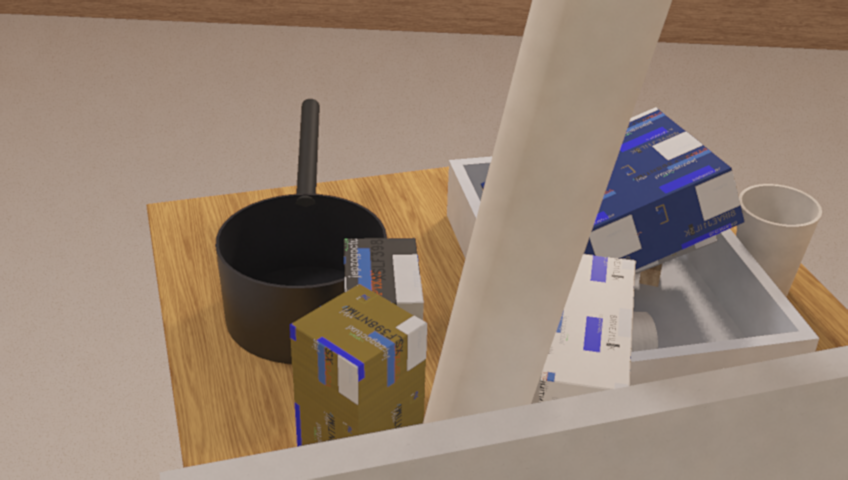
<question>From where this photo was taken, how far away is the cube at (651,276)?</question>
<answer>116.9 centimeters</answer>
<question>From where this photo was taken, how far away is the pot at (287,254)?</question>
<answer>117.5 centimeters</answer>
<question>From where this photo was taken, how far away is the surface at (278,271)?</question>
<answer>118.0 centimeters</answer>
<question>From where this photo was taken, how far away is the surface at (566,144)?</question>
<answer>48.0 centimeters</answer>
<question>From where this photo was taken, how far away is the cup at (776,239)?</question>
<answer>110.1 centimeters</answer>
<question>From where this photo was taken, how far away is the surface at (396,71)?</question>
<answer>358.2 centimeters</answer>
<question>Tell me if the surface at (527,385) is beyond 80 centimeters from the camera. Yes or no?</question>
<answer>no</answer>
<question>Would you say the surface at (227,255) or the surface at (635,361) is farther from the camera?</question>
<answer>the surface at (227,255)</answer>
